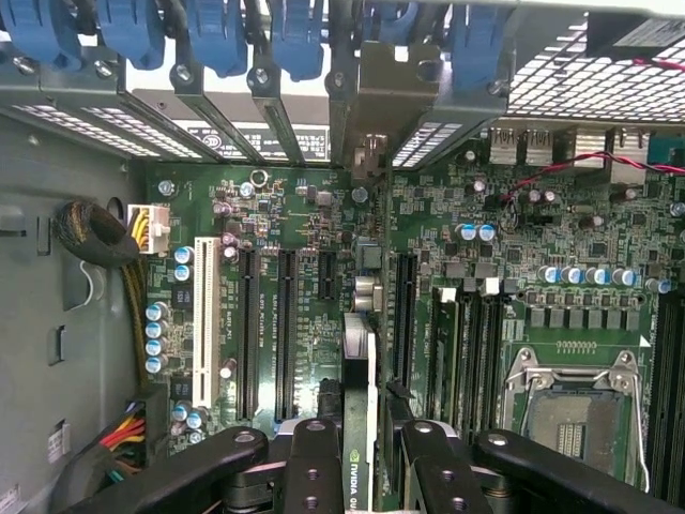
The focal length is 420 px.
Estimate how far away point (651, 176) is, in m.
0.223
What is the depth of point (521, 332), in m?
0.226
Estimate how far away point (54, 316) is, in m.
0.161
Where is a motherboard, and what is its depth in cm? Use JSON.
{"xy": [507, 305], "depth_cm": 22.4}
